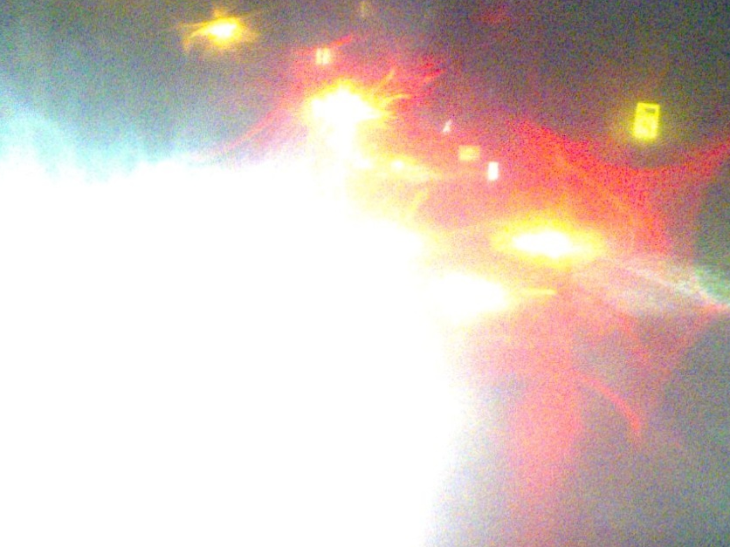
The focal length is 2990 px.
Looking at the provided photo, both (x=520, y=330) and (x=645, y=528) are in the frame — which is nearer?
(x=645, y=528)

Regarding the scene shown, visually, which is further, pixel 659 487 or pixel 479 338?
pixel 479 338

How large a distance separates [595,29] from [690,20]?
174 centimetres

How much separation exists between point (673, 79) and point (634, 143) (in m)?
1.38

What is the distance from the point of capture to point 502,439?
24298mm

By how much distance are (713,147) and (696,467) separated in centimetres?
3937

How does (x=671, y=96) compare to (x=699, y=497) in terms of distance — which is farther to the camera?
(x=671, y=96)

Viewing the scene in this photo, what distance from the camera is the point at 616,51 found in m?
55.3

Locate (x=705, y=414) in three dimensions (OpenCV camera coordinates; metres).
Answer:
(2.20, 0.91, 19.24)

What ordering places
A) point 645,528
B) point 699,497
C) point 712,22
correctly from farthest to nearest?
point 712,22 → point 699,497 → point 645,528

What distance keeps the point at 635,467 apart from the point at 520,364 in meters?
7.96

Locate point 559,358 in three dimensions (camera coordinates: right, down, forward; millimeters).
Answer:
(1581, 691, 24293)

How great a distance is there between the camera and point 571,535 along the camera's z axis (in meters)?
13.2

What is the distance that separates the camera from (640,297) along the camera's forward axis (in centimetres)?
2419

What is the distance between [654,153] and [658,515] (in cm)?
4129

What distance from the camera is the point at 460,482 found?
79.9 feet

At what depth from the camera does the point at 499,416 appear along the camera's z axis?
2434 cm

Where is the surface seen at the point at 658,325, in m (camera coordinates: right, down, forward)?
(2.38, 0.42, 24.17)

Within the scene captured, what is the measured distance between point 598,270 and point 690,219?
102 feet

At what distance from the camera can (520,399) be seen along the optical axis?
24.3 meters

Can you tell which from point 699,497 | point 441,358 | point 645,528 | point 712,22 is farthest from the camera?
point 712,22

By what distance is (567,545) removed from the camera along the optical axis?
41.1ft

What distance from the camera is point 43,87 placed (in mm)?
51337
